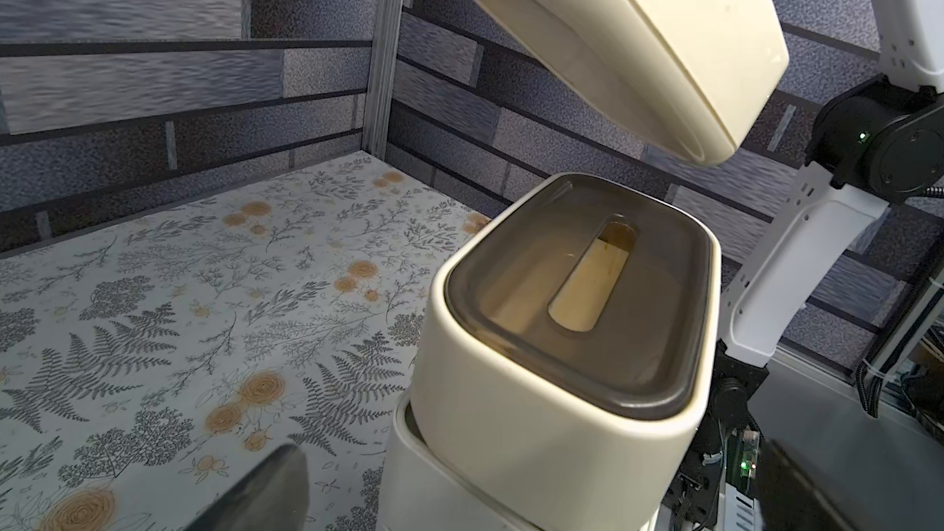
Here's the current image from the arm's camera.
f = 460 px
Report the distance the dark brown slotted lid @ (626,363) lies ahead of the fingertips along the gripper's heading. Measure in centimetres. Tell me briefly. The dark brown slotted lid: 6.8 centimetres.
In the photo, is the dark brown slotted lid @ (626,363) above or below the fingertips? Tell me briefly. The dark brown slotted lid @ (626,363) appears above the fingertips in the photo.
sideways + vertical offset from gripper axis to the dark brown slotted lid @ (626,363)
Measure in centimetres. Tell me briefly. You'd move 3.8 centimetres right and 4.3 centimetres down.
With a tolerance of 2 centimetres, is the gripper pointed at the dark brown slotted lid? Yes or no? no
